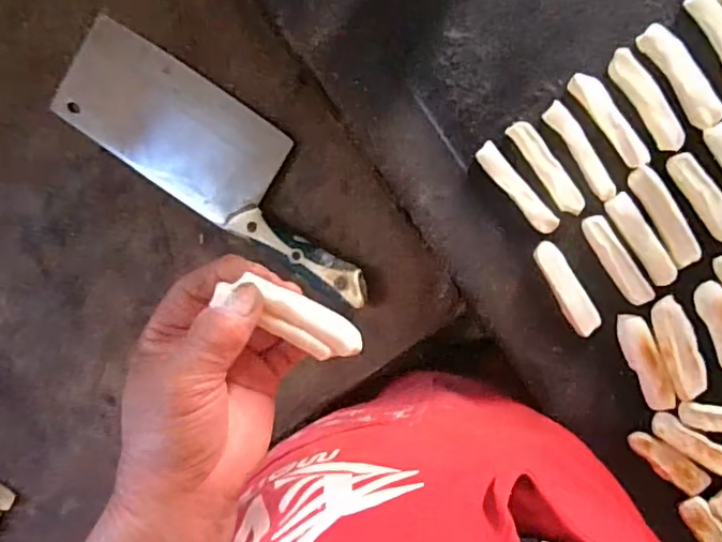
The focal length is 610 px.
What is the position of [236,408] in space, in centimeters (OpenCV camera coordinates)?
(-6.4, 7.4, 32.6)

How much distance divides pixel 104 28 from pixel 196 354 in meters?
0.380

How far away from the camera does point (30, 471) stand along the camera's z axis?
592mm

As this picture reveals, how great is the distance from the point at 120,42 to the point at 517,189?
355 mm

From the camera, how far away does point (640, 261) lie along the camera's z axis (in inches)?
16.21

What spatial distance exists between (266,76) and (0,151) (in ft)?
0.817

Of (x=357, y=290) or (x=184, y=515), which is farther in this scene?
(x=357, y=290)

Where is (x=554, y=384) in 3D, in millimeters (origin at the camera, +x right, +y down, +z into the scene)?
(146, 86, 438)

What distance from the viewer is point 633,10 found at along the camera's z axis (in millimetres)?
410

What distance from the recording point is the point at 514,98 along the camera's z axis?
429mm

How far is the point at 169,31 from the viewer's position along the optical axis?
0.543m

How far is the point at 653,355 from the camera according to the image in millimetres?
409

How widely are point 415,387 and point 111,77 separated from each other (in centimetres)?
36.5

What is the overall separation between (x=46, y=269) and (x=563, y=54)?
472mm

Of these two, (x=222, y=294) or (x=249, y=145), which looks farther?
(x=249, y=145)

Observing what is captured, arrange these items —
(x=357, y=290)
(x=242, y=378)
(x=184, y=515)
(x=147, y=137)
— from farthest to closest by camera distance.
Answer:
(x=147, y=137) > (x=357, y=290) > (x=242, y=378) > (x=184, y=515)

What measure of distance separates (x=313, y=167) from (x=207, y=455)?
281 mm

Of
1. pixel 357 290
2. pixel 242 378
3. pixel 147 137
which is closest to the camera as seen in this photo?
pixel 242 378

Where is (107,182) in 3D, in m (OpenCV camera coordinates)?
(-0.213, -0.072, 0.564)

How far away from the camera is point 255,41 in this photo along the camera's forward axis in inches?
20.31

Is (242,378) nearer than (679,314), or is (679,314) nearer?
(242,378)

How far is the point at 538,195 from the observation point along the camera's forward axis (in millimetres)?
427

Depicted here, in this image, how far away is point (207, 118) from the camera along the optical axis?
53.8 centimetres
